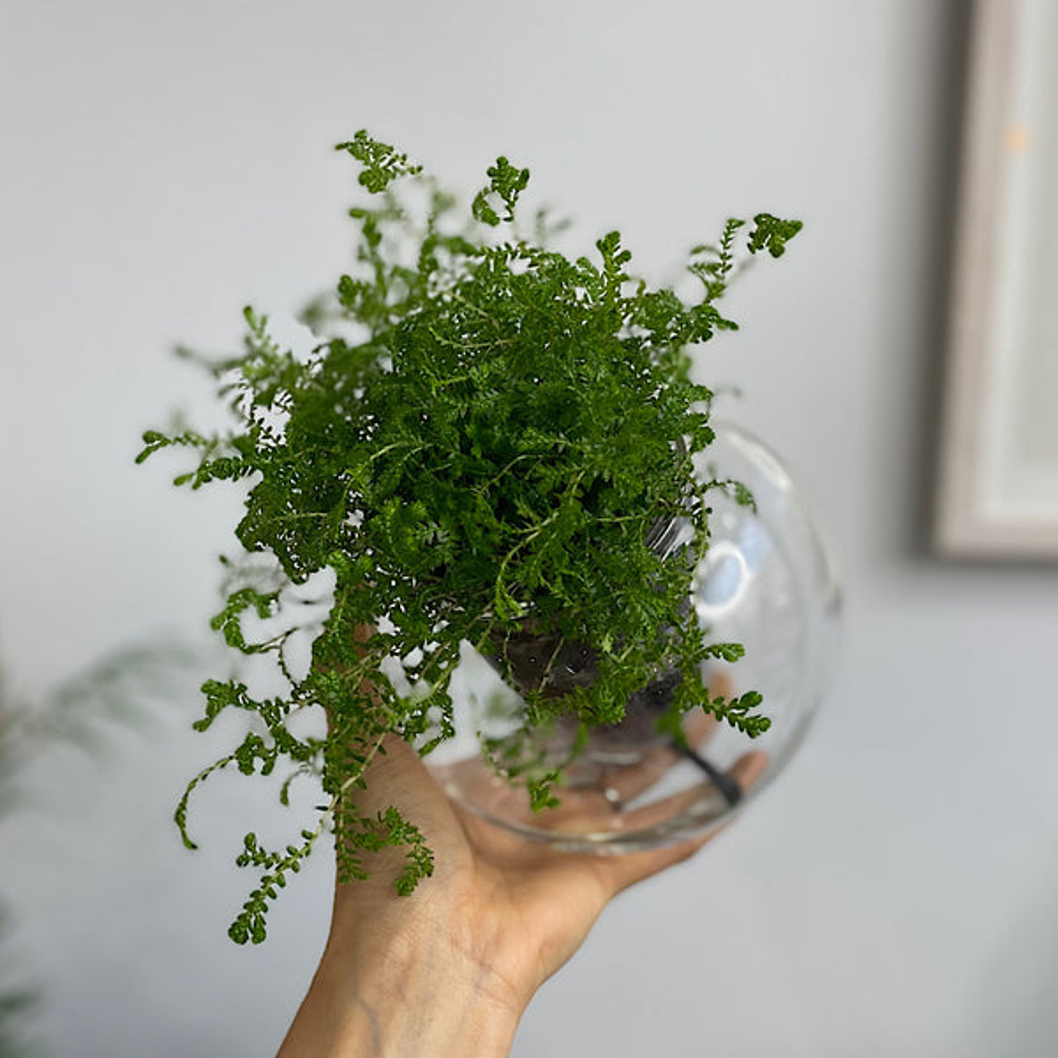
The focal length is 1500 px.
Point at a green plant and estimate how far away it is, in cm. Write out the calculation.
Location: (464, 485)
Opposite edges: (253, 937), (605, 238)
Apparent size = √((605 − 253)² + (937 − 238)²) = 783 px
Actual size ≈ 18.0 cm
Distance from the camera = focal length × actual size ÷ apparent size = 1500 × 18.0 ÷ 783 = 34.5 cm
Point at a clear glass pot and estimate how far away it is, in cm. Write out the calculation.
Location: (628, 755)
Opposite edges: (519, 833), (822, 543)
Apparent size = √((822 − 519)² + (833 − 543)²) = 419 px
Actual size ≈ 11.6 cm
Distance from the camera = focal length × actual size ÷ apparent size = 1500 × 11.6 ÷ 419 = 41.5 cm
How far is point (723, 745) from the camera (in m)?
0.416
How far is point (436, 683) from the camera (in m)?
0.343
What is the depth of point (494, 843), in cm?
44.9
